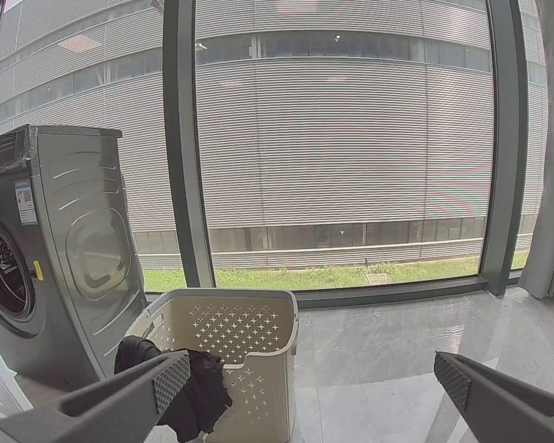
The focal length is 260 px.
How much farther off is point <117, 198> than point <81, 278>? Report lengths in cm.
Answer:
It's 19.2 cm deeper.
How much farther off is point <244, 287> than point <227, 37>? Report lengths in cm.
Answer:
It's 33.1 cm deeper.
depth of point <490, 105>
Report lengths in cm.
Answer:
I'd estimate 97.0 cm.
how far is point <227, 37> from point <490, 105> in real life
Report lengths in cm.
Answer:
Approximately 126.1 cm.
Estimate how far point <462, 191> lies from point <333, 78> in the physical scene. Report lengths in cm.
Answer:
That's roughly 82.0 cm.
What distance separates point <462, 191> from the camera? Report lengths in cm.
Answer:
Roughly 109.8 cm.
